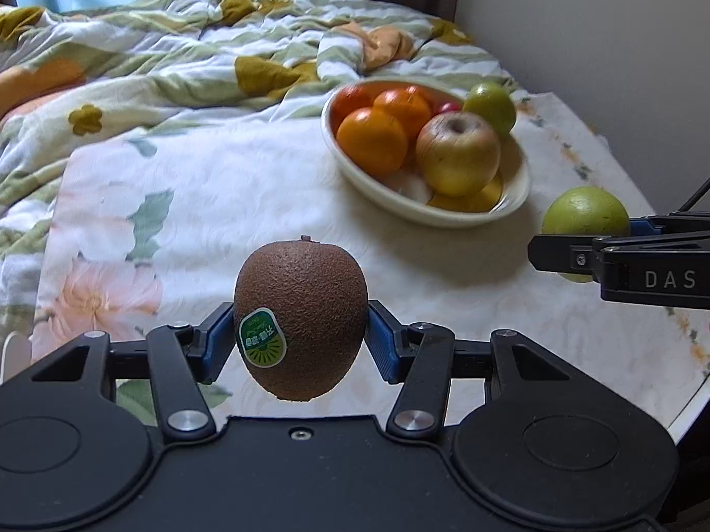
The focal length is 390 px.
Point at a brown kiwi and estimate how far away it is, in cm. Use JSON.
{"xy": [311, 285], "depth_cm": 12.3}
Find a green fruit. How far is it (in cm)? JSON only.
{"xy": [491, 101], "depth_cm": 30.7}
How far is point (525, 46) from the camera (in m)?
0.964
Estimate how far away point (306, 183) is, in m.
0.308
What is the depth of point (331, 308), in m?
0.121
